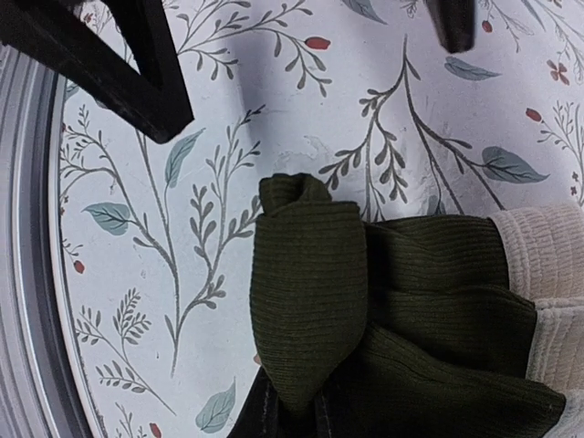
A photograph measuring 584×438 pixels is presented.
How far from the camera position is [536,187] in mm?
97

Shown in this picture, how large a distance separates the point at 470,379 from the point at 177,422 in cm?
11.7

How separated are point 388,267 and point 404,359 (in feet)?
0.09

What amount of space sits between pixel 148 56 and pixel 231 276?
0.08 m

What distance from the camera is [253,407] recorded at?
66 millimetres

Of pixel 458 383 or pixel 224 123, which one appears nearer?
pixel 458 383

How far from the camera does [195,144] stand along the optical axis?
12.5cm

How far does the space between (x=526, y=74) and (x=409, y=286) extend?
0.370 feet

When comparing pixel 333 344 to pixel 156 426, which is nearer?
pixel 333 344

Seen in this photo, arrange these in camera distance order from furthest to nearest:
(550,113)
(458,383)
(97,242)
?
(97,242)
(550,113)
(458,383)

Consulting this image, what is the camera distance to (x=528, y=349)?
0.213ft

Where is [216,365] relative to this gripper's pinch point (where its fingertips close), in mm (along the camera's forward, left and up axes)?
(16, 31, -6)

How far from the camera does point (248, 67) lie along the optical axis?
127mm

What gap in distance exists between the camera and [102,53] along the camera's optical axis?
61 millimetres

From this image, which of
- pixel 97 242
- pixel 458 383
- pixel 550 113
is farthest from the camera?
pixel 97 242

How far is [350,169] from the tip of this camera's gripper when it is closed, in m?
0.07

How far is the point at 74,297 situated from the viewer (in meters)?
0.13

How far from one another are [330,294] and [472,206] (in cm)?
6.8

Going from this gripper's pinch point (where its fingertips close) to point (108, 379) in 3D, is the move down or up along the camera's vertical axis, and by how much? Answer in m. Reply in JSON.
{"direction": "down", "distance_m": 0.026}

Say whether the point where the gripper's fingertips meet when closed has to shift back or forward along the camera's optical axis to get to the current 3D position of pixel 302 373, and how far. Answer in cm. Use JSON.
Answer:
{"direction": "back", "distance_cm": 2.4}

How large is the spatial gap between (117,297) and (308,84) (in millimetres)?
125

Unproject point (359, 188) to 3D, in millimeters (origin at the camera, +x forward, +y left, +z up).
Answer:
(110, -24, 10)

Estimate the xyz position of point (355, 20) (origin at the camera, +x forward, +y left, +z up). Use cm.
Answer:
(12.1, -2.8, 9.0)

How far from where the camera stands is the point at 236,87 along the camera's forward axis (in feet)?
0.41

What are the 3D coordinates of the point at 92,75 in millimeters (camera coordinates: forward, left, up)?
(60, 50, 35)

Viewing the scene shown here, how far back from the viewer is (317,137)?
0.12 meters

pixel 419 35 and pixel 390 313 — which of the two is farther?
pixel 419 35
